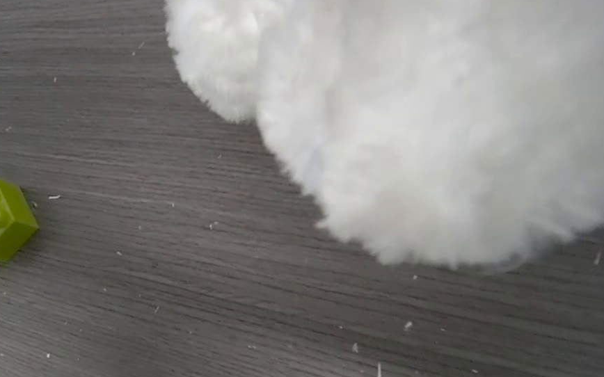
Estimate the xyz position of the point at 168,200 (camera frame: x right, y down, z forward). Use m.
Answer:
(-0.068, 0.005, 0.231)

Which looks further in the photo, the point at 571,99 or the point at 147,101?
the point at 147,101

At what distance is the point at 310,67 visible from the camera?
0.086 m

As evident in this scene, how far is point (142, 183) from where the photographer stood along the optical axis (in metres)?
0.237

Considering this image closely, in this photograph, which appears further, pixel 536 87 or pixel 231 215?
pixel 231 215

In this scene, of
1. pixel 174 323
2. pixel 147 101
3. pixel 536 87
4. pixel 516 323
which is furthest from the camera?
pixel 147 101

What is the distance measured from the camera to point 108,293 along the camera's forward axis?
8.91 inches

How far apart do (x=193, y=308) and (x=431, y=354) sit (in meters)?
0.103

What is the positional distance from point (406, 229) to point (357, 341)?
0.124 meters

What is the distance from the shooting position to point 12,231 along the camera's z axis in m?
0.235

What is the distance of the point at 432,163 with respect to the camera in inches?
2.76

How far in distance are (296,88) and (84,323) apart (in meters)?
0.195

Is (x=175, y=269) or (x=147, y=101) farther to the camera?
(x=147, y=101)

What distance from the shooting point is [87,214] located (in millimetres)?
241

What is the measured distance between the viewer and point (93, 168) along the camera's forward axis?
0.813 ft

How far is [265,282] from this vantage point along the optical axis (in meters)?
0.207

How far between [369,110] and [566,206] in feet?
0.100

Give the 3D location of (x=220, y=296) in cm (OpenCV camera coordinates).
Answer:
(-3.8, 4.7, 21.1)

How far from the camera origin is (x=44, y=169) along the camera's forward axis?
0.845 ft

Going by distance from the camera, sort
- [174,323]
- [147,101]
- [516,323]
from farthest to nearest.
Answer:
[147,101], [174,323], [516,323]

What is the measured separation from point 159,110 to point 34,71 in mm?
101

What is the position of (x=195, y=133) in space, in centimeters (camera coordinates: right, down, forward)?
(-5.4, -2.5, 23.6)

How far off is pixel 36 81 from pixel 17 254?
0.100m
